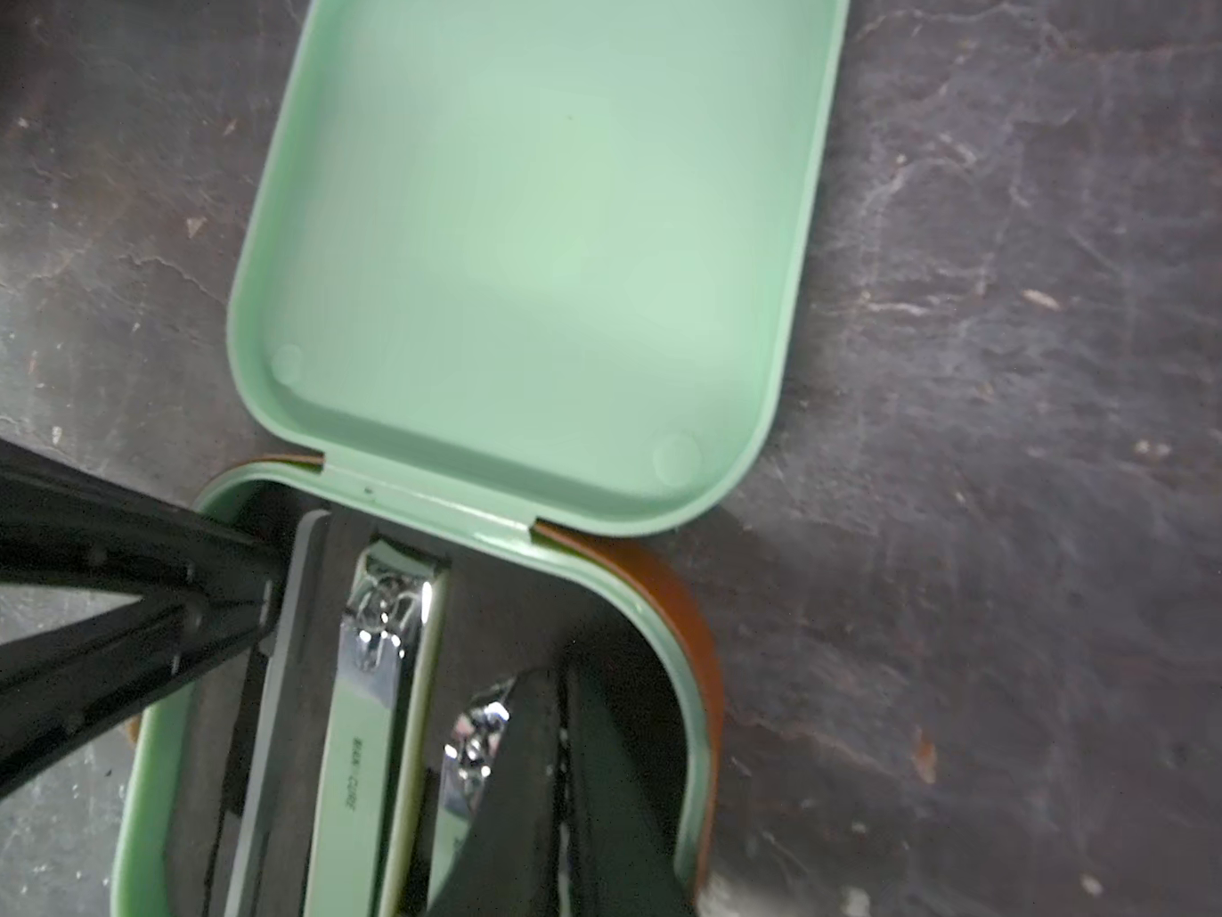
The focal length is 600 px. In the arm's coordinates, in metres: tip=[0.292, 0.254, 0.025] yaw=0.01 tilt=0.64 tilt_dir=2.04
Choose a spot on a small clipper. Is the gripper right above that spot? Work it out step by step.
Small clipper: at (469, 745)
Spot straight below the gripper: (599, 679)
Gap right in the image ≈ -0.006 m
Gap up in the image ≈ 0.005 m (as if seen from straight overhead; perspective puts the point's pixel below the landing spot)
Image right, in the arm's axes = (cos(yaw), sin(yaw)) = (cos(0.01), sin(0.01)) = (1.000, 0.010)
Image up, in the arm's axes = (-sin(yaw), cos(yaw)) = (-0.010, 1.000)
Move = gap right · image right + gap up · image up = -0.006 · (1.000, 0.010) + 0.005 · (-0.010, 1.000) = (-0.006, 0.005) m
Target = tip + move = (0.292, 0.254) + (-0.006, 0.005) = (0.286, 0.259) m
Length of the move = √((-0.006)² + 0.005²) = 0.008 m
Lined up (within 0.02 m)? 0.008 < 0.02, so yes
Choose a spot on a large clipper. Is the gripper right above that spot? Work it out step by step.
Large clipper: at (374, 718)
Spot straight below the gripper: (599, 679)
Gap right in the image ≈ -0.038 m
Gap up in the image ≈ -0.006 m
Image right, in the arm's axes = (cos(yaw), sin(yaw)) = (cos(0.01), sin(0.01)) = (1.000, 0.010)
Image up, in the arm's axes = (-sin(yaw), cos(yaw)) = (-0.010, 1.000)
Move = gap right · image right + gap up · image up = -0.038 · (1.000, 0.010) + (-0.006) · (-0.010, 1.000) = (-0.038, -0.006) m
Target = tip + move = (0.292, 0.254) + (-0.038, -0.006) = (0.254, 0.248) m
Length of the move = √((-0.038)² + (-0.006)²) = 0.038 m
Lined up (within 0.02 m)? 0.038 ≥ 0.02, so no
